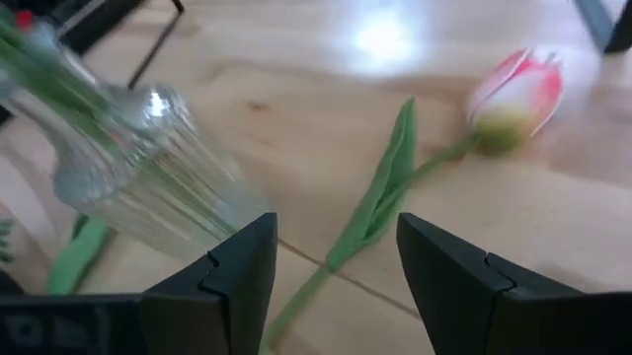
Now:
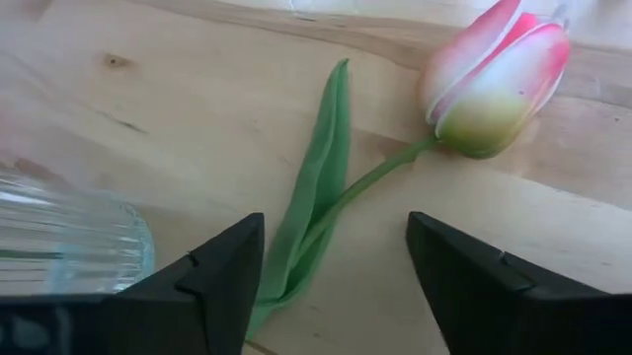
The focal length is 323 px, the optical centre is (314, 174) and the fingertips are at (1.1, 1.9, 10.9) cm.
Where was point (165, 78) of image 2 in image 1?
[291, 115]
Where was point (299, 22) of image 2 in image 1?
[382, 80]
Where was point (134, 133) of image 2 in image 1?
[269, 147]
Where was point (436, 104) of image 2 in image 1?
[471, 114]
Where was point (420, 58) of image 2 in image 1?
[464, 98]
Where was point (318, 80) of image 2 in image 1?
[394, 113]
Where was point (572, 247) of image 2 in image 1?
[583, 220]
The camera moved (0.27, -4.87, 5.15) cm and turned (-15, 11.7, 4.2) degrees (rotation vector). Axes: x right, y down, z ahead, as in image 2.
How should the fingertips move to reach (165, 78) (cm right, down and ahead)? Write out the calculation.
Match in image 1: (291, 115)
Lens distortion: small
Without the rotation = (291, 115) rotated by (15, -11.7, -4.2) degrees = (209, 21)
Parallax in y = 21 - 78 = -57 px
Pixels from centre = 21 - 174 = -153 px
Depth = (focal length * move down - pixels from centre * move ahead) / parallax = (323 * (-4.87) - (-153) * 5.15) / (-57) = (-1573.01 - (-787.95)) / (-57) = -785.06 / (-57) = 13.8 cm
Right of the camera = (x - centre x) * depth / focal length = (165 - 314) * 13.8 / 323 = -6.4 cm
Down from the camera = (y - centre y) * depth / focal length = (78 - 174) * 13.8 / 323 = -4.1 cm
Offset = (right, down, depth) - fingertips = (-6.4, -4.1, 13.8) - (1.1, 1.9, 10.9) = (-7.5, -6.0, 2.9) cm
Between the fingers? no
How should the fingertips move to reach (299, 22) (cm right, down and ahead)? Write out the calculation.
Match in image 1: (382, 80)
Lens distortion: small
Without the rotation = (382, 80) rotated by (15, -11.7, -4.2) degrees = (308, -22)
Parallax in y = -22 - 22 = -44 px
Pixels from centre = -22 - 174 = -196 px
Depth = (focal length * move down - pixels from centre * move ahead) / parallax = (323 * (-4.87) - (-196) * 5.15) / (-44) = (-1573.01 - (-1009.4)) / (-44) = -563.61 / (-44) = 12.8 cm
Right of the camera = (x - centre x) * depth / focal length = (299 - 314) * 12.8 / 323 = -0.6 cm
Down from the camera = (y - centre y) * depth / focal length = (22 - 174) * 12.8 / 323 = -6.0 cm
Offset = (right, down, depth) - fingertips = (-0.6, -6.0, 12.8) - (1.1, 1.9, 10.9) = (-1.7, -7.9, 1.9) cm
Between the fingers? no
